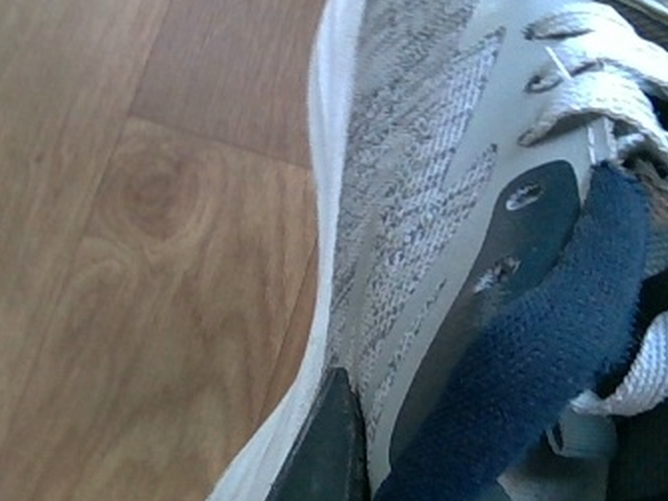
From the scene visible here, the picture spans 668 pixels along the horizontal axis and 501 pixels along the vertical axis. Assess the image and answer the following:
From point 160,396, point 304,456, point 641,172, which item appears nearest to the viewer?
point 304,456

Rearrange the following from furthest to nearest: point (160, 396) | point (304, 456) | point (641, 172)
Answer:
point (160, 396), point (641, 172), point (304, 456)

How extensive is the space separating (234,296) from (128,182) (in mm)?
75

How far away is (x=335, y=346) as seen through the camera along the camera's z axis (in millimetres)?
105

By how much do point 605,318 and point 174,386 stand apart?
0.975 feet

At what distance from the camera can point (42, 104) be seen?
0.381 meters

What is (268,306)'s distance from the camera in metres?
0.359

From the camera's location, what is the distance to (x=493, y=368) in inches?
2.89

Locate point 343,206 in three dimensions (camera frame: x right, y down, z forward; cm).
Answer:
(0.2, -0.7, 13.3)

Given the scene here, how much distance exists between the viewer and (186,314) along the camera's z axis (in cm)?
35.8

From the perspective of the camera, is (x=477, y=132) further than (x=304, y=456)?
Yes

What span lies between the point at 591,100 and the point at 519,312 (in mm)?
39

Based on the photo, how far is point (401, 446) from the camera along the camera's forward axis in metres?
0.081

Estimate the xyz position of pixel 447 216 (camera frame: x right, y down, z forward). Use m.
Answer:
(0.015, -0.005, 0.105)

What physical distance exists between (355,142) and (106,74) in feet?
0.906

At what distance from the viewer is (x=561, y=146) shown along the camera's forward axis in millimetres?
100

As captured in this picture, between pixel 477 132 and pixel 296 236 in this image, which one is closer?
pixel 477 132

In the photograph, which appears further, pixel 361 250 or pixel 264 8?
pixel 264 8

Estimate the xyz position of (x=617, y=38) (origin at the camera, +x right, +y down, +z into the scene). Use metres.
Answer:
(0.041, -0.031, 0.116)

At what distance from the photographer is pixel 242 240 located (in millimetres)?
365

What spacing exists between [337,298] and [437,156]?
0.025m

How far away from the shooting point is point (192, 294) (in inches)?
14.19

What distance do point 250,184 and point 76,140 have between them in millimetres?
88
